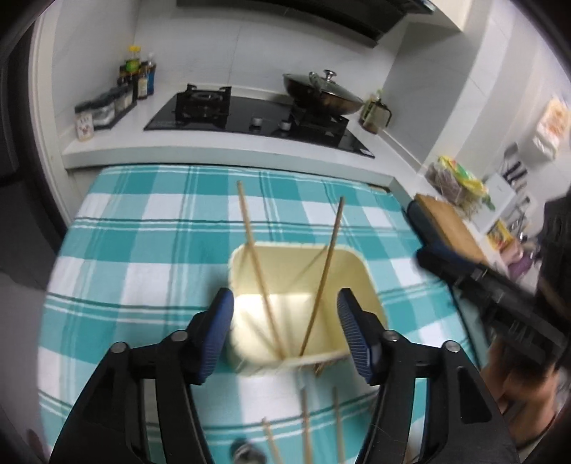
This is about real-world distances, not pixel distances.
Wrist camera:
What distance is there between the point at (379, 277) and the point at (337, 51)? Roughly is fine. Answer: Approx. 1.01 meters
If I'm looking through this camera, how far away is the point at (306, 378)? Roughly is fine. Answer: Approx. 0.26 meters
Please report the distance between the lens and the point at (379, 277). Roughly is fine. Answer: Approx. 0.42 meters
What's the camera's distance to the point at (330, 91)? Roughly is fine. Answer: Approx. 0.57 meters
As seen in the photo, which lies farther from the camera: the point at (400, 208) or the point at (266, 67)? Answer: The point at (266, 67)
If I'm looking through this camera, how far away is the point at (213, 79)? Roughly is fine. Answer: Approx. 0.77 meters
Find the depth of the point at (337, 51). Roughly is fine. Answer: Approx. 0.74 meters
